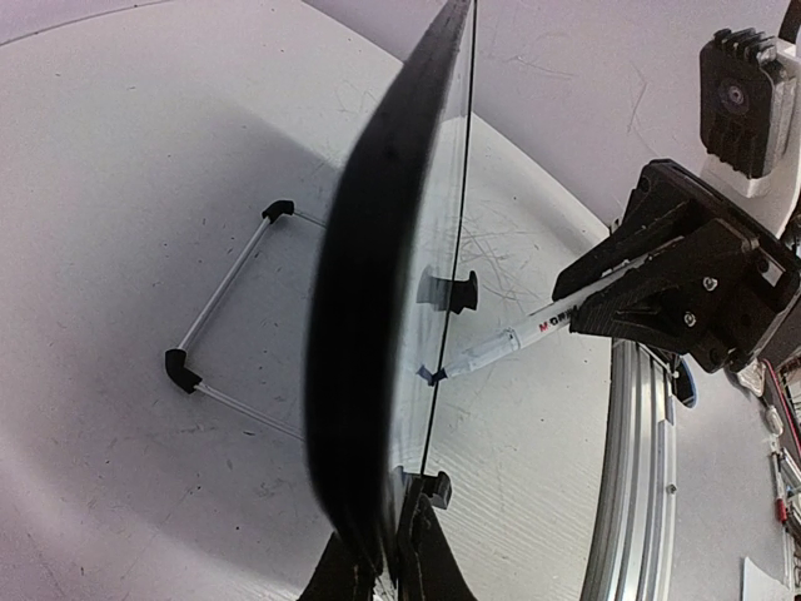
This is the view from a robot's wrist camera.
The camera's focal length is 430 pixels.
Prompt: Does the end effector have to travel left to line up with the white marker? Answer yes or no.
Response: No.

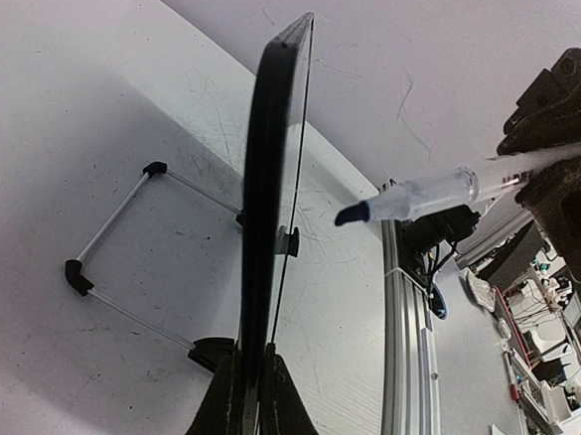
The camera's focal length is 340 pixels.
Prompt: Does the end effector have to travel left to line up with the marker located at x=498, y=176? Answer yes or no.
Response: No.

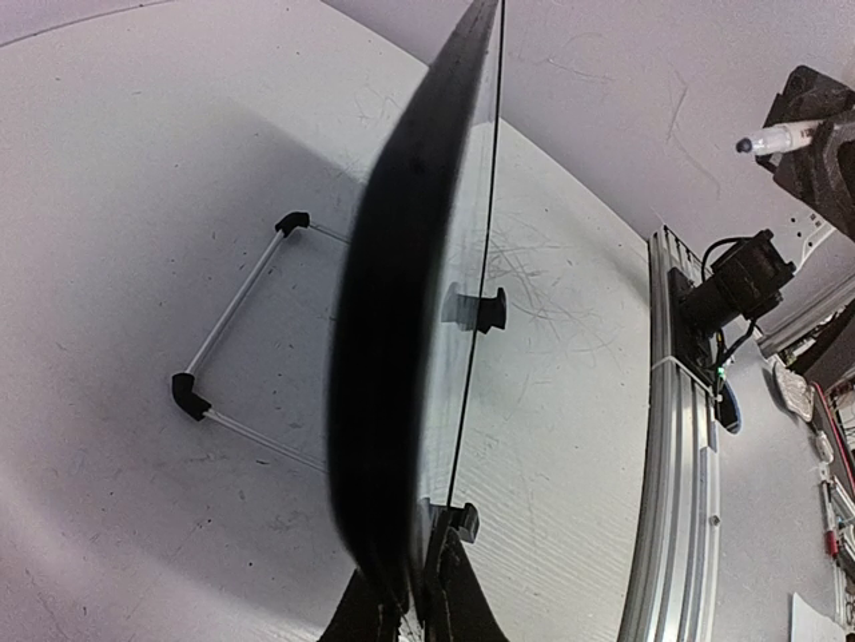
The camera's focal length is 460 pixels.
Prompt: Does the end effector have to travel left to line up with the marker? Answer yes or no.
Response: No.

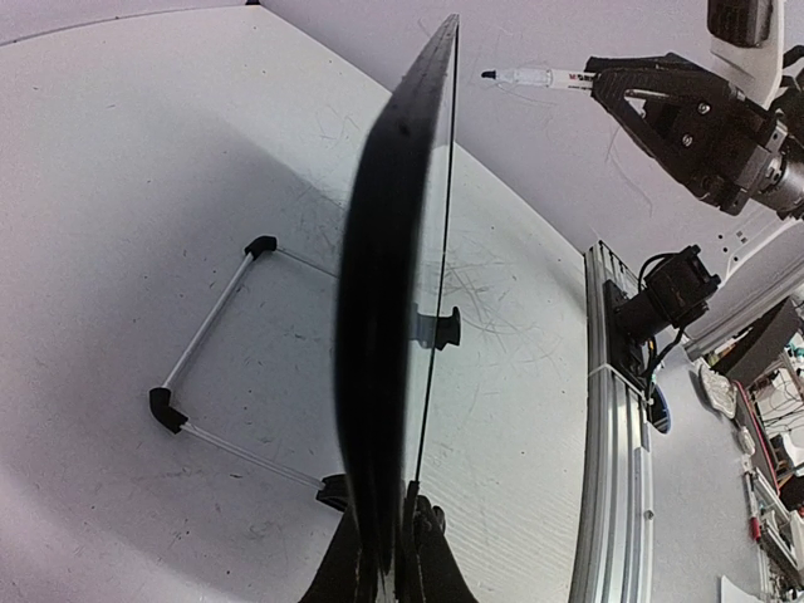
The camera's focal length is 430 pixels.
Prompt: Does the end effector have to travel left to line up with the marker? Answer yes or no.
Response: No.

